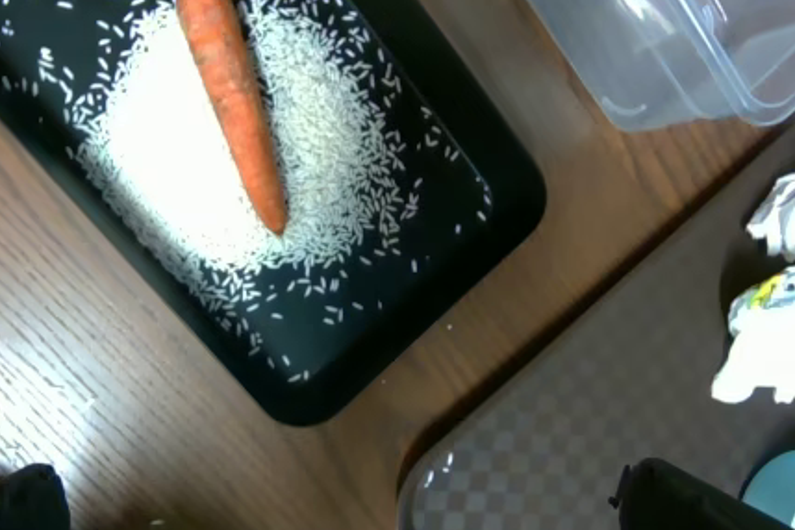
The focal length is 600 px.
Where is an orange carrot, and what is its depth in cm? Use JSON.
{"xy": [210, 21], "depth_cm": 28.1}
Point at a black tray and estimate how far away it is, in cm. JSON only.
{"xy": [480, 176], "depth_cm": 34.4}
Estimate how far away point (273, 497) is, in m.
0.329
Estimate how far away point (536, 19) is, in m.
0.352
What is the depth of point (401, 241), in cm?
33.6
